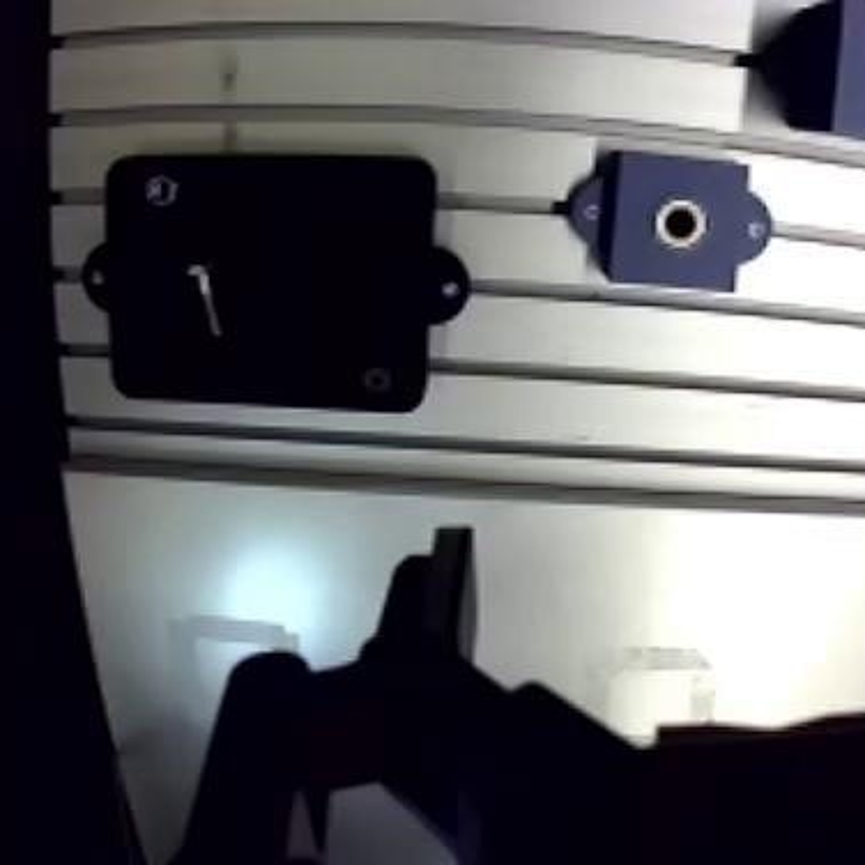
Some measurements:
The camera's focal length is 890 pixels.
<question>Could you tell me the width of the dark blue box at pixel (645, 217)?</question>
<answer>~7.3cm.</answer>
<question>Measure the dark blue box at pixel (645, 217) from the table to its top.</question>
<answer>~2.6cm.</answer>
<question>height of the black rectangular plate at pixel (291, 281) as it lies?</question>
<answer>~1.6cm.</answer>
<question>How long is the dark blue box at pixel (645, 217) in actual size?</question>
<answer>~12.1cm.</answer>
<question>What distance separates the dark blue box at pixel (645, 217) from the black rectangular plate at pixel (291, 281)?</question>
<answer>~20.8cm.</answer>
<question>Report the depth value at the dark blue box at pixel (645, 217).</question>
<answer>~47.9cm.</answer>
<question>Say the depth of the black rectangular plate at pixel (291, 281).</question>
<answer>~49.9cm.</answer>
